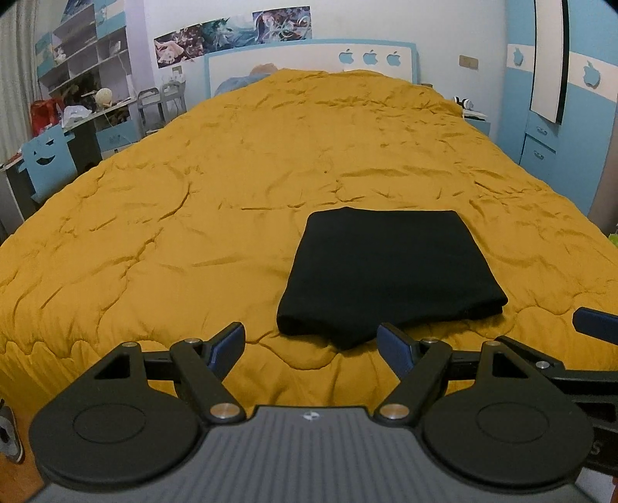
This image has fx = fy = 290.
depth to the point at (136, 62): 148.4 centimeters.
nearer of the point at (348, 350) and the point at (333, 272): The point at (348, 350).
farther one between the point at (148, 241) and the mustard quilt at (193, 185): The mustard quilt at (193, 185).
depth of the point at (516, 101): 150.0 centimeters.
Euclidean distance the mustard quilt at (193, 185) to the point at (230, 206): 17.4 centimeters.
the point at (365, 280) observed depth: 30.0 centimeters.
